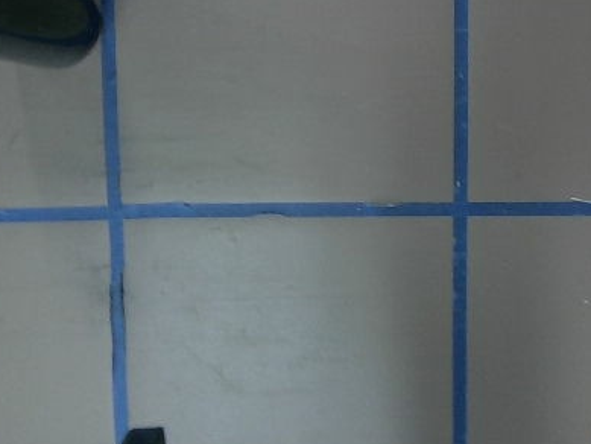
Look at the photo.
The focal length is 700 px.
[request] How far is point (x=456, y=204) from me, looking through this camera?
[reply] Relative to the camera, point (x=456, y=204) sits at a depth of 19in.
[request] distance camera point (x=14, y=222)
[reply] The distance between the camera and point (x=14, y=222) comes out to 20in.
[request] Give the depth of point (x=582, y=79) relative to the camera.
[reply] The picture puts point (x=582, y=79) at a depth of 18in.
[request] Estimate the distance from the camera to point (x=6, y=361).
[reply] The distance from the camera to point (x=6, y=361) is 20in.
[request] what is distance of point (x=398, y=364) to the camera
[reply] In this image, the depth of point (x=398, y=364) is roughly 20in.
